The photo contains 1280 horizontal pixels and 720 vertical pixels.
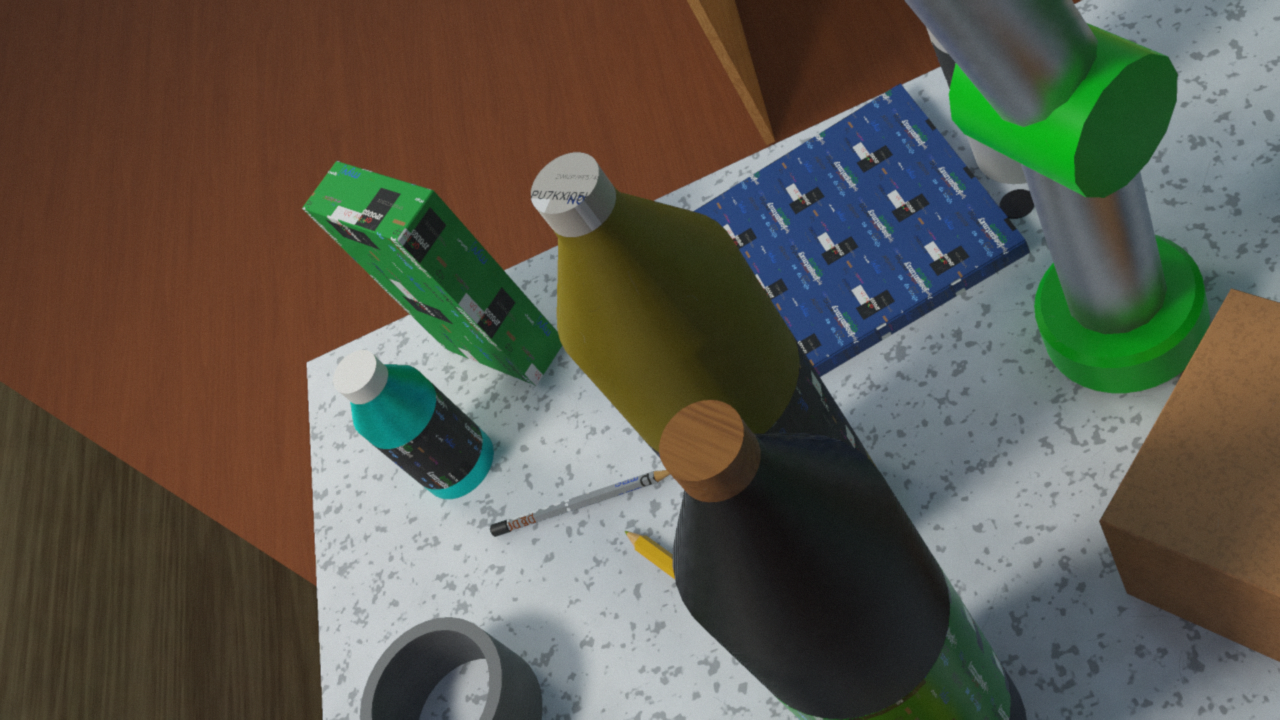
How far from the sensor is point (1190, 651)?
65.7 cm

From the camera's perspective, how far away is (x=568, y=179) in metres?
0.545

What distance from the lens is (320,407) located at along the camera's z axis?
996mm

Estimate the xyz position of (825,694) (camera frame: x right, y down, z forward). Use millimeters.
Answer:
(71, 127, 526)

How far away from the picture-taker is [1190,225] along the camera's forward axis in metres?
0.775

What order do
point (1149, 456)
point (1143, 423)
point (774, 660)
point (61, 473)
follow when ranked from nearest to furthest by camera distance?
point (774, 660)
point (1149, 456)
point (1143, 423)
point (61, 473)

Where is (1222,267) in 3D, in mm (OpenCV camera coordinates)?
(317, -50, 753)

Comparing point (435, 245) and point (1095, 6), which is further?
point (1095, 6)

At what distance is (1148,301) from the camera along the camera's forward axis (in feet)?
2.311

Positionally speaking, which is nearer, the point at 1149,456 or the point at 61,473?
the point at 1149,456

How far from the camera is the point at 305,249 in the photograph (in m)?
2.424

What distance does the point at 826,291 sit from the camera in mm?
842

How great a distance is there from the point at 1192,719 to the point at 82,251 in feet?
8.211

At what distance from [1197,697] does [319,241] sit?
1988 mm

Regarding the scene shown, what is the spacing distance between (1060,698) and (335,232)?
49.5 cm

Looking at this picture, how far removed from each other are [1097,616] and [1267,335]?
0.160 m

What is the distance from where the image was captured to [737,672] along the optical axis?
0.751 meters
